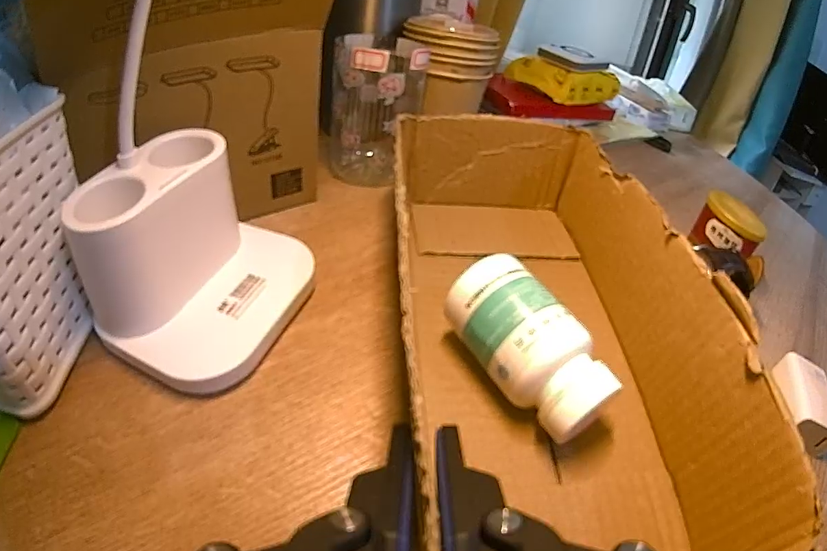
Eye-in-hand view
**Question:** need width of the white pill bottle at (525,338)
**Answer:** Roughly 4.1 cm

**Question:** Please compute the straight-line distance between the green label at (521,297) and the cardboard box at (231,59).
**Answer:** Roughly 18.9 cm

